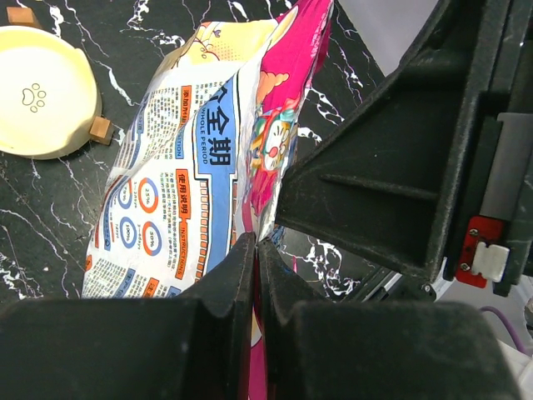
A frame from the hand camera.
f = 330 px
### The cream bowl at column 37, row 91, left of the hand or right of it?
left

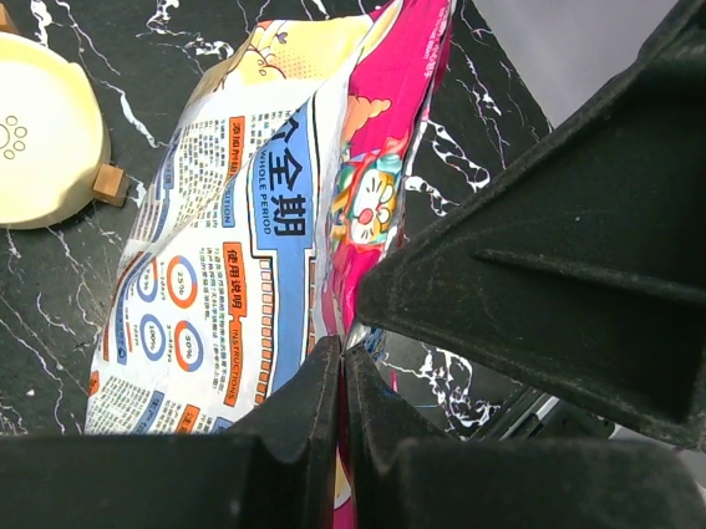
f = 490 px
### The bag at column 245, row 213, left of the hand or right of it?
left

